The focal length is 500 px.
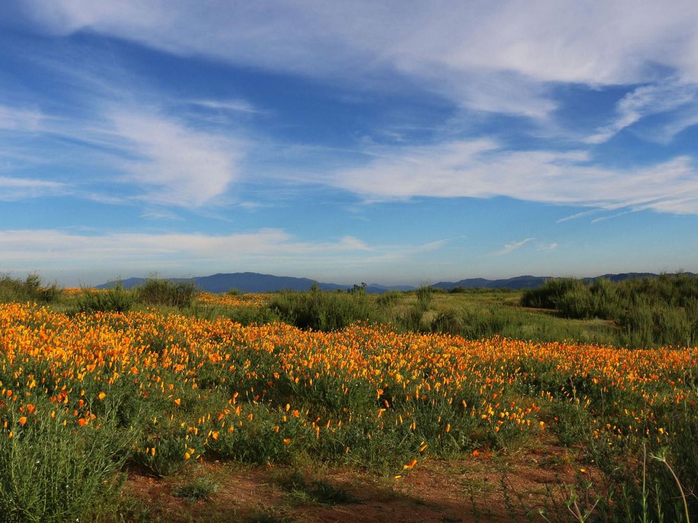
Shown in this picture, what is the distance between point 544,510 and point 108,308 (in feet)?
37.7

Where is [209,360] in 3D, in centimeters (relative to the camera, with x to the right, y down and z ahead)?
(-197, 141, 713)

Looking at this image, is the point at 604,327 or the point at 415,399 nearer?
the point at 415,399

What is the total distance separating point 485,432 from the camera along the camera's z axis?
5496 mm

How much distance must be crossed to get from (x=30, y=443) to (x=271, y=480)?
1805 millimetres

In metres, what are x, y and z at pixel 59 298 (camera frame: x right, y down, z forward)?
(-9.56, 1.23, 16.66)

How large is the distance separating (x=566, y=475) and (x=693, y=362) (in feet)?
17.3

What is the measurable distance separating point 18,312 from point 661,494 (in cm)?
999

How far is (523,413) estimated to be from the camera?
592cm

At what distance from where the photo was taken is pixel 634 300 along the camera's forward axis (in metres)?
19.2

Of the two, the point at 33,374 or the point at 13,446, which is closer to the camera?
the point at 13,446

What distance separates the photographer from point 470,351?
887 centimetres

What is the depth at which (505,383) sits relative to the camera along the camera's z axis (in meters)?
7.12

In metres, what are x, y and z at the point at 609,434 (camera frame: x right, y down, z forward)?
(2.58, 1.71, 4.98)

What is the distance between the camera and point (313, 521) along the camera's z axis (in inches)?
140

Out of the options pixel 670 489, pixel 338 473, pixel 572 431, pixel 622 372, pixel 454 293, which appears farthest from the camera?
pixel 454 293

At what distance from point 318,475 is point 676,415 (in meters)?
2.82

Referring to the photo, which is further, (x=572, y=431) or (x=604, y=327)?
(x=604, y=327)

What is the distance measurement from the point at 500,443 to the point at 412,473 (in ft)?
4.13

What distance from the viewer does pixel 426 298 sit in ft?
60.4

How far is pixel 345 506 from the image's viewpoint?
383cm

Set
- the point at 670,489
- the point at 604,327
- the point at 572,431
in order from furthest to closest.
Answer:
the point at 604,327
the point at 572,431
the point at 670,489

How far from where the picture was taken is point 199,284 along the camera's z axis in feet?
59.0
